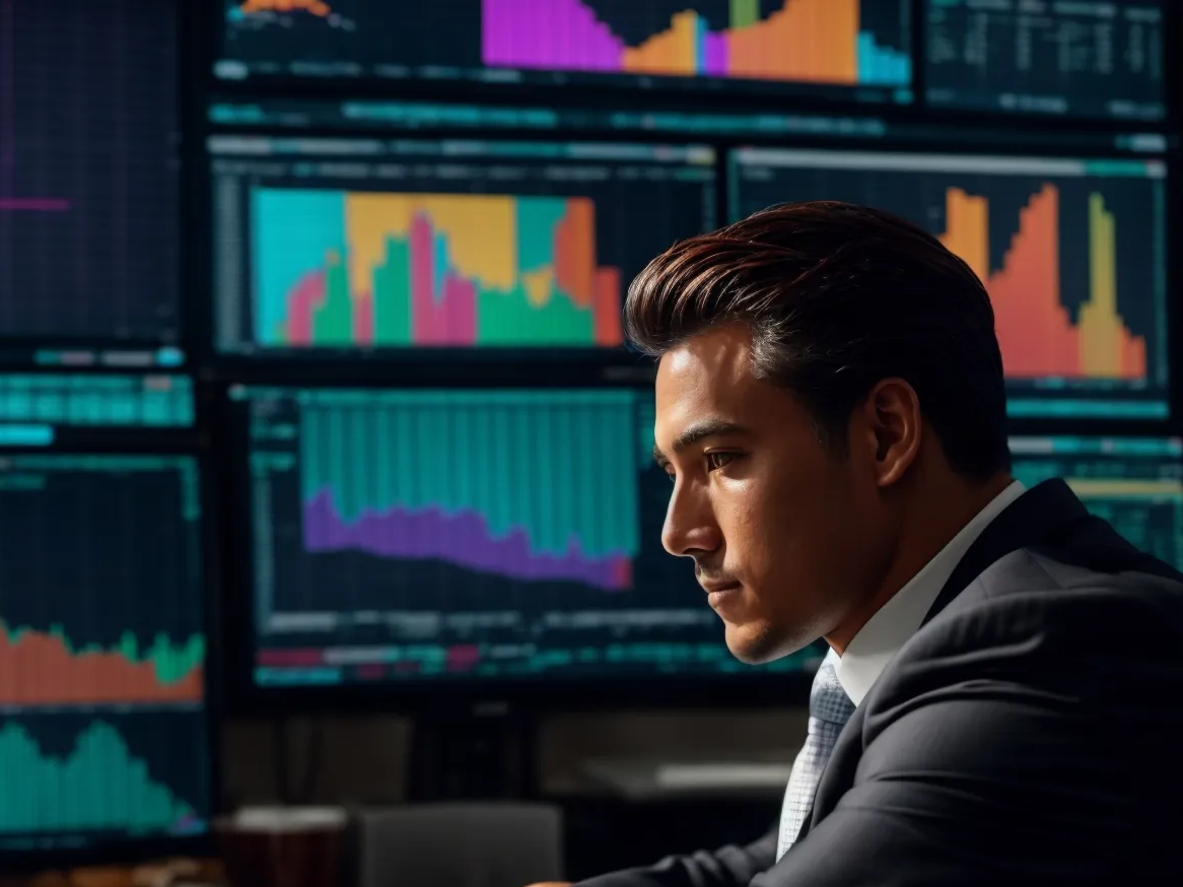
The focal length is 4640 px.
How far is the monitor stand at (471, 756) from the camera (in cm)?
356.4
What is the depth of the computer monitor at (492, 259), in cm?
358.0
